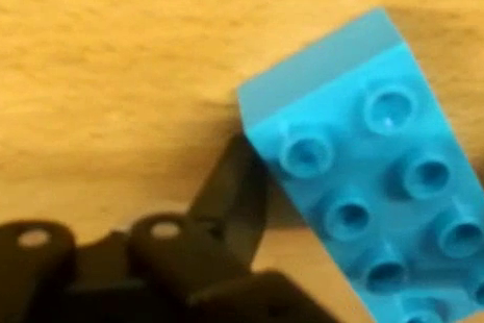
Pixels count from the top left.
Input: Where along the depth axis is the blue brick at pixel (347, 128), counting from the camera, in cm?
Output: 15
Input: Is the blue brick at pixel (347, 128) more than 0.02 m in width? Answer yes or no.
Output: Yes
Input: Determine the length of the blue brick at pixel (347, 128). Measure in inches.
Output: 3
